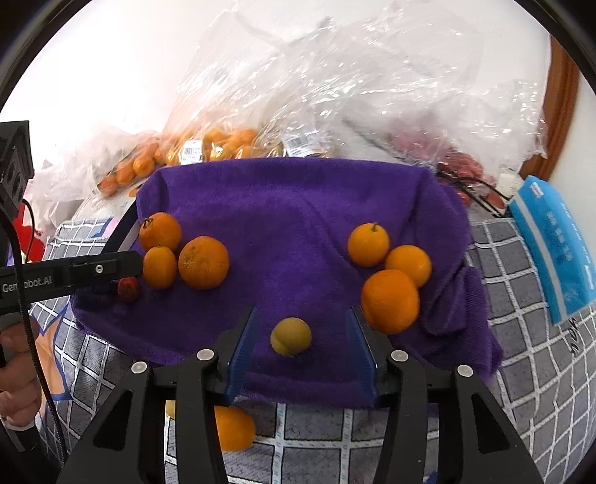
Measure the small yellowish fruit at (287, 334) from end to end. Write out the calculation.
Actual size: about 2.3 cm
Edges: (277, 324), (304, 351)
Size in the image = sqrt((304 - 277)^2 + (351 - 324)^2) = 38 px
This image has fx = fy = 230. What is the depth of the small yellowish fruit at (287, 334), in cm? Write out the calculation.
Distance = focal length * actual size / size in the image = 230 * 2.3 / 38 = 13.9 cm
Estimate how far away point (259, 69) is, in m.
0.223
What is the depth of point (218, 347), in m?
0.080
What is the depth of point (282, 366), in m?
0.135
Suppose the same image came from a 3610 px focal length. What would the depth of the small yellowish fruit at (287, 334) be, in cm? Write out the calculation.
Distance = focal length * actual size / size in the image = 3610 * 2.3 / 38 = 218.5 cm
